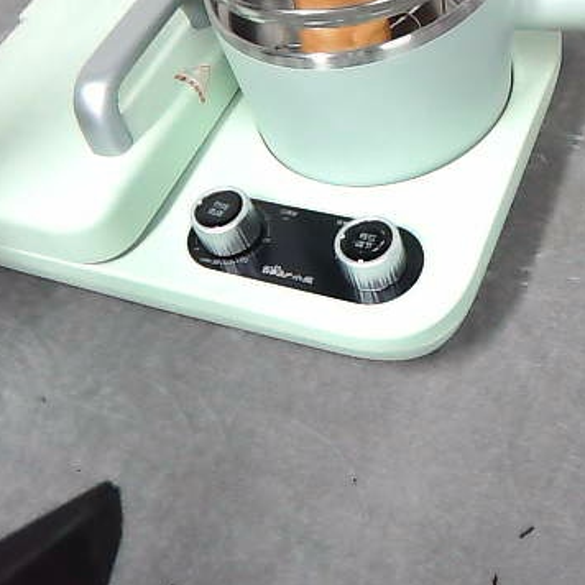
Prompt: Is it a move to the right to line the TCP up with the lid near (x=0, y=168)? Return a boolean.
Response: false

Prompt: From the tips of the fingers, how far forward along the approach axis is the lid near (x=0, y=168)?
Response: approx. 32.3 centimetres

